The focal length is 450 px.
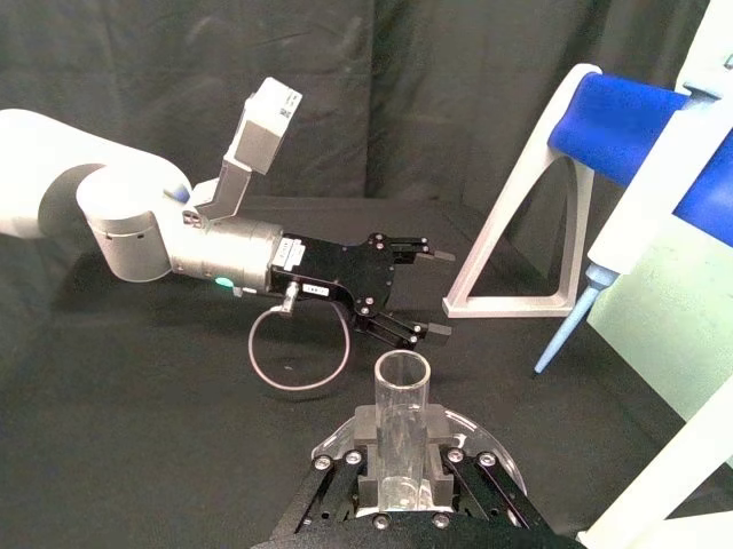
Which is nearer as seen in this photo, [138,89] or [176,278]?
[176,278]

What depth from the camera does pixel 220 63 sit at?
661mm

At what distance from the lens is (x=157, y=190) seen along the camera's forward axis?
34.8 cm

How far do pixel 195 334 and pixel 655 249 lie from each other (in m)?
0.761

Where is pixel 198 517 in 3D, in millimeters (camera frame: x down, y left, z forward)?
(161, 111, 297)

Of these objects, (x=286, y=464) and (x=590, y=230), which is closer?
(x=286, y=464)

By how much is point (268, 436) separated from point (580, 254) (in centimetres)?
38.6

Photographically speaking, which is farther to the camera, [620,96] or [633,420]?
[633,420]

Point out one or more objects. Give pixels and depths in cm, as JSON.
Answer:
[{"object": "test tube", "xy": [402, 418], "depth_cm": 13.9}]

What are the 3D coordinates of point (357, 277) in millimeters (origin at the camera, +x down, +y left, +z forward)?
(2, 6, 361)

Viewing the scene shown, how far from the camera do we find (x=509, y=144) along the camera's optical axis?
0.792 metres

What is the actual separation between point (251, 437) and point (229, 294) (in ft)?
0.669

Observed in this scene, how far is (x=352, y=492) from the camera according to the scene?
12.8cm

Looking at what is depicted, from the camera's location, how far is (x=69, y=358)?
40.6cm

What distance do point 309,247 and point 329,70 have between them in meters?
0.425

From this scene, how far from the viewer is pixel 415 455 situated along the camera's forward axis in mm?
143

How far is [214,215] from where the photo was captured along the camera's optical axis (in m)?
0.327

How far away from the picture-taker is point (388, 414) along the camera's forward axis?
0.139 metres
